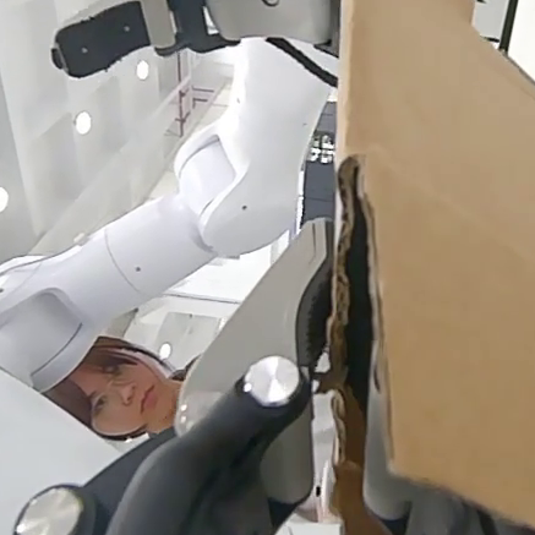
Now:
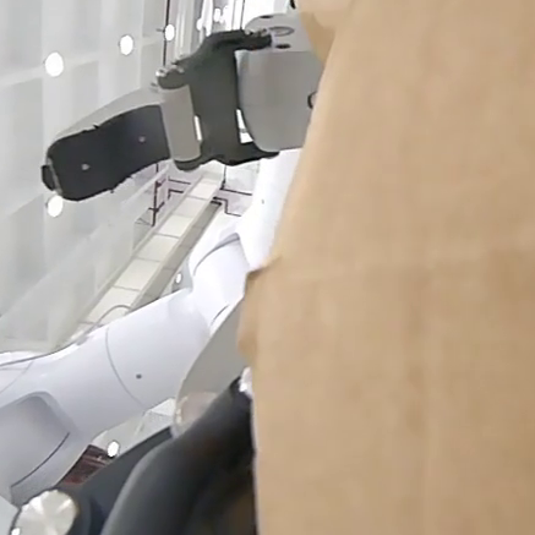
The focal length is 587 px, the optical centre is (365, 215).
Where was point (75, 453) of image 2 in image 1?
[87, 343]
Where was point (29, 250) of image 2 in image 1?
[65, 168]
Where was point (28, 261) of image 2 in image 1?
[64, 177]
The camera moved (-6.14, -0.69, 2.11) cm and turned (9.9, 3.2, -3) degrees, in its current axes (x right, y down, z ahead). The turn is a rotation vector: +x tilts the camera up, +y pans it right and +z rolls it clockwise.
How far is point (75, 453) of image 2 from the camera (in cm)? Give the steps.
In image 1: (87, 343)
Lens distortion: too large to triangulate
Estimated depth ≈ 54.3 cm
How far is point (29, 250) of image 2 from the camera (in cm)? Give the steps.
In image 1: (65, 168)
Lens distortion: small
Without the rotation = (65, 168) rotated by (-9.9, -3.2, 3) degrees = (23, 253)
Shift in x = 23 - 29 = -6 px, too small to triangulate
Estimated depth ≈ 564.9 cm
